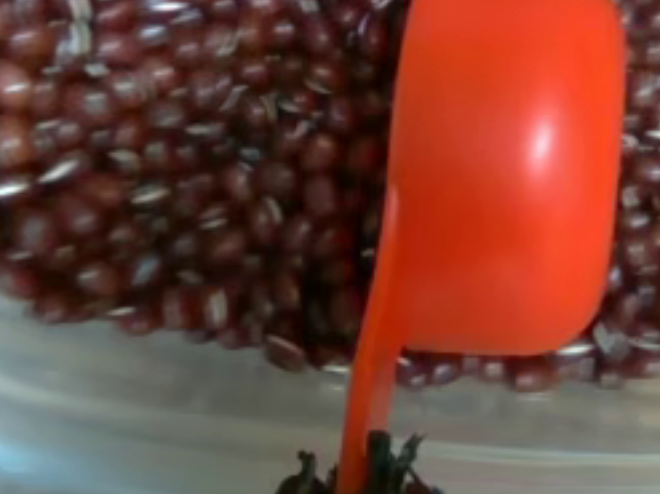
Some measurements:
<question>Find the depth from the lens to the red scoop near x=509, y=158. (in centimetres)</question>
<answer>10.8 cm</answer>
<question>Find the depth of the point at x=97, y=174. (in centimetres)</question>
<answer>13.7 cm</answer>
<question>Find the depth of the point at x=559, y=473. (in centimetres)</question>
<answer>19.5 cm</answer>
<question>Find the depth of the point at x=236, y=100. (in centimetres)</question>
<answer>13.8 cm</answer>
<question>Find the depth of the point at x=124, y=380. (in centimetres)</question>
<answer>17.5 cm</answer>
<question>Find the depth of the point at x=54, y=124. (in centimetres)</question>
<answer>13.4 cm</answer>
